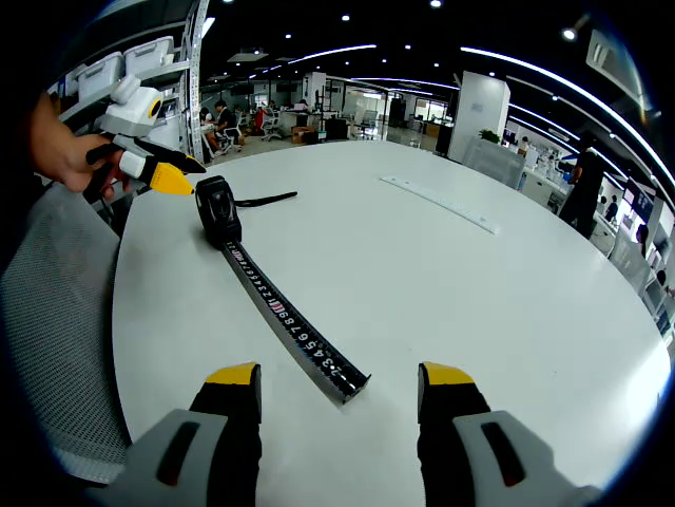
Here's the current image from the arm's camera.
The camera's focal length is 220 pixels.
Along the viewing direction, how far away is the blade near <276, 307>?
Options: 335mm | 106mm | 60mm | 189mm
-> 189mm
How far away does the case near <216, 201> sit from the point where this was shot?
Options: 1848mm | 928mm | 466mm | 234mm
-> 234mm
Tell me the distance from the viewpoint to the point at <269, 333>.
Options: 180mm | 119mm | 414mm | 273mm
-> 180mm
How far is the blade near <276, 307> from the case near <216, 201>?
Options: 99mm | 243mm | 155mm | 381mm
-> 155mm
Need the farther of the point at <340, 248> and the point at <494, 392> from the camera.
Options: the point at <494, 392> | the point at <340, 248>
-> the point at <340, 248>
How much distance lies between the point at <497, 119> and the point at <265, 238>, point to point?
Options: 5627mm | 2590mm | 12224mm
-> 5627mm
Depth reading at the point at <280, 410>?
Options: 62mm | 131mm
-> 131mm
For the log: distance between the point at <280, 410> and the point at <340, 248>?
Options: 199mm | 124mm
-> 199mm
